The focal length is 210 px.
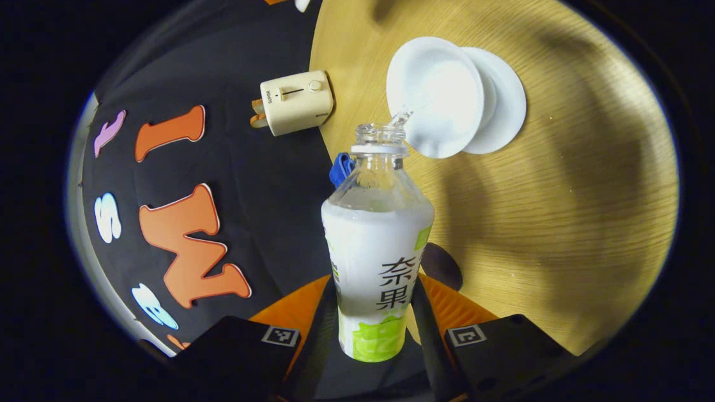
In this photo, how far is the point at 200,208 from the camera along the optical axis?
0.49m

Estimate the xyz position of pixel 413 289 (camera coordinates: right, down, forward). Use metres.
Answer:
(0.033, 0.062, 0.112)

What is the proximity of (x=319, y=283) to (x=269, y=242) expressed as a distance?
1.613ft

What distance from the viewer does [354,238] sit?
8.9cm

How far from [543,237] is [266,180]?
0.63 metres

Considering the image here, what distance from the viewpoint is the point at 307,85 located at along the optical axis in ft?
1.26

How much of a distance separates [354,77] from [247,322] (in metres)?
0.40

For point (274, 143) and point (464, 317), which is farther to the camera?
point (274, 143)

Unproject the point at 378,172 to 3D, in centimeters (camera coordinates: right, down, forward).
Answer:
(1.0, -1.6, 9.8)

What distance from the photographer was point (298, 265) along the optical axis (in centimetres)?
56.1

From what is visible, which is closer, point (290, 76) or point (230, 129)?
point (290, 76)

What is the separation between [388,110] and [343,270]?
0.27 meters

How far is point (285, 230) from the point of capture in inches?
22.33

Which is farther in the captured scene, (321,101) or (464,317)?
(321,101)

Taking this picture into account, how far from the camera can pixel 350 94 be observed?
0.36 metres

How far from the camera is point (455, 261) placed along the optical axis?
25.5 cm

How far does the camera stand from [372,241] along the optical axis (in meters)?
0.09
